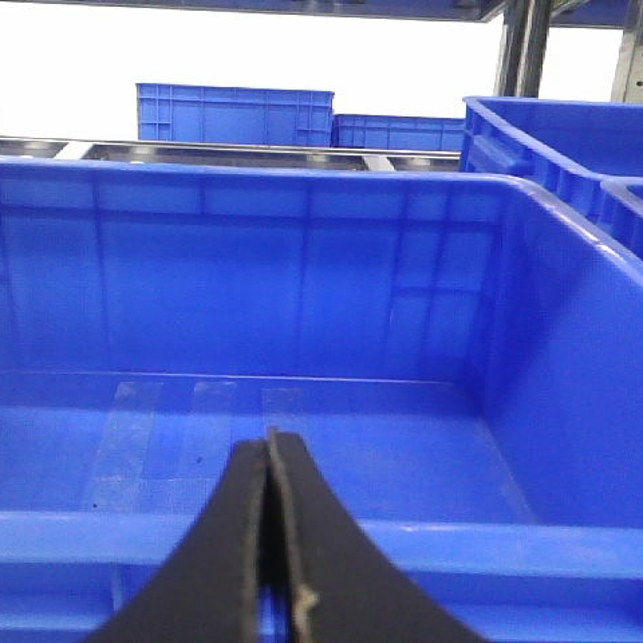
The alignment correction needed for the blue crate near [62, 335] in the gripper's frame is 133 millimeters left and 102 millimeters down.
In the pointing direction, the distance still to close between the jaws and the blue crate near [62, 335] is 311 millimeters.
